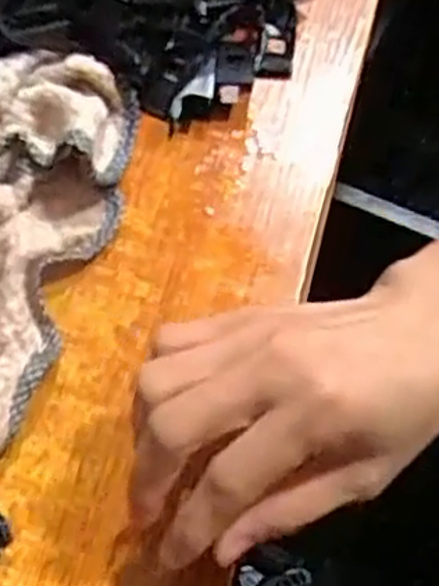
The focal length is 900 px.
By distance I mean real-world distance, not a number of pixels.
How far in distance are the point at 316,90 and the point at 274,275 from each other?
9.8cm

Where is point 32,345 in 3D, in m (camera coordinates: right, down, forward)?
(-0.076, 0.021, 0.364)

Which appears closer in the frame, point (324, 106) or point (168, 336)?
point (168, 336)

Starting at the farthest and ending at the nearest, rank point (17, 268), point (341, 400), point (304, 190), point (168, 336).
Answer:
point (304, 190), point (17, 268), point (168, 336), point (341, 400)

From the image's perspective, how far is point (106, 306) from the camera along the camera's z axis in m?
0.379

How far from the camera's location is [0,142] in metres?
0.384

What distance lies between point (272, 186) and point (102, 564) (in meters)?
0.178

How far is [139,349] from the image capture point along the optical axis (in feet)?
1.209

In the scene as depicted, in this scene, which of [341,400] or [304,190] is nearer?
[341,400]

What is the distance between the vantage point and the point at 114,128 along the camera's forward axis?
0.411m

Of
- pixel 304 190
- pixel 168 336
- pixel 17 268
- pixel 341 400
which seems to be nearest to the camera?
pixel 341 400

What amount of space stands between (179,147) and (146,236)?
4.7cm

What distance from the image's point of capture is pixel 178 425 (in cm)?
29.1

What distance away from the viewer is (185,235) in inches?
15.50

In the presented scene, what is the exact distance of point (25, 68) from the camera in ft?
1.287

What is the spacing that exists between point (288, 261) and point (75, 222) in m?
0.093

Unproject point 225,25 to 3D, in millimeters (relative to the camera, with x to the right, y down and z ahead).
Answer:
(3, -128, 428)

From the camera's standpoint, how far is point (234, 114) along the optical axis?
420mm

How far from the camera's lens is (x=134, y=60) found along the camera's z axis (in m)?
0.409

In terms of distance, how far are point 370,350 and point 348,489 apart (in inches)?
1.84

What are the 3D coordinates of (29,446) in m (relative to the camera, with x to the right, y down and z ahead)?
(-0.075, 0.061, 0.354)

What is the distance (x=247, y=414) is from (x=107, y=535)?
0.086 metres

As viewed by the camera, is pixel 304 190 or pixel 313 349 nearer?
pixel 313 349
